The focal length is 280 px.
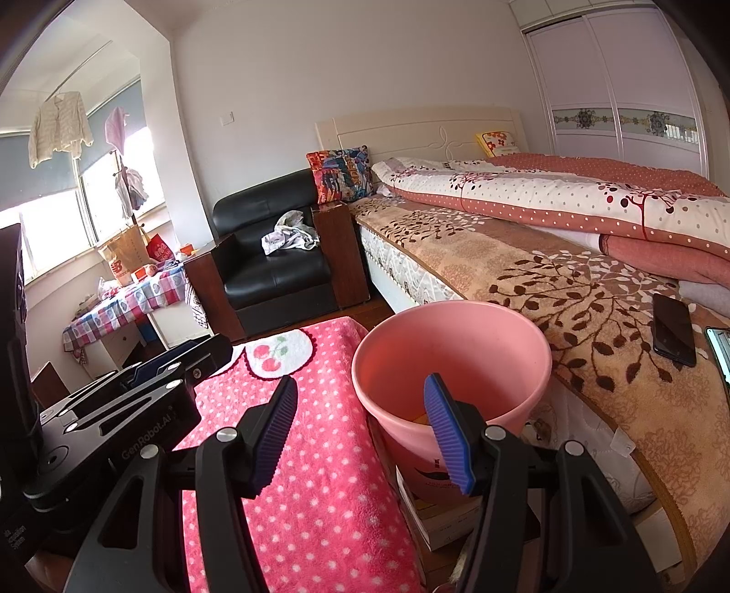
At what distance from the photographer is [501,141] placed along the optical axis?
1740 millimetres

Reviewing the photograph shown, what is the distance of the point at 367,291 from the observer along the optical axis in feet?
4.99

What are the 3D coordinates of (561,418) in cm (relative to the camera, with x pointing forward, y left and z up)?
(29.9, -27.8, -15.1)

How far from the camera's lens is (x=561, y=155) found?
2007 millimetres

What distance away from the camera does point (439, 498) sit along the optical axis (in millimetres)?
330

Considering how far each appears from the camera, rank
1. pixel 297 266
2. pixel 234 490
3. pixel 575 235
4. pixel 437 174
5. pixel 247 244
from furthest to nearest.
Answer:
pixel 247 244
pixel 297 266
pixel 437 174
pixel 575 235
pixel 234 490

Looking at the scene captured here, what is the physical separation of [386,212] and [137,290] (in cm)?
144.5

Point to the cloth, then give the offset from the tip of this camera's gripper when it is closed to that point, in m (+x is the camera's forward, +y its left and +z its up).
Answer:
(310, 438), offset (0.145, 0.056, -0.101)

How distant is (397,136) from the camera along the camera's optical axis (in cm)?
171.9

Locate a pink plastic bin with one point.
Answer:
(452, 338)

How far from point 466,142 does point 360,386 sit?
7.314 feet

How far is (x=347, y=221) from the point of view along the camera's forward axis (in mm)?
1336

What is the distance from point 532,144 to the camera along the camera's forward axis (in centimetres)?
197.6

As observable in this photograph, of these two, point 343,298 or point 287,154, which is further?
point 287,154

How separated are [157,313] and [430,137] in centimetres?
219.7

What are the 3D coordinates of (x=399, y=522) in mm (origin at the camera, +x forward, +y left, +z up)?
(188, -32, -181)

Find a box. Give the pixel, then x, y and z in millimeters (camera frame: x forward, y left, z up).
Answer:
(438, 520), at (364, -128, -356)

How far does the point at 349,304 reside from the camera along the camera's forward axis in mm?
1530

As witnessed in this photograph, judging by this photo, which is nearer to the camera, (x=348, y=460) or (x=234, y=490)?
(x=234, y=490)

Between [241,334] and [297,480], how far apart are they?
1.38 meters
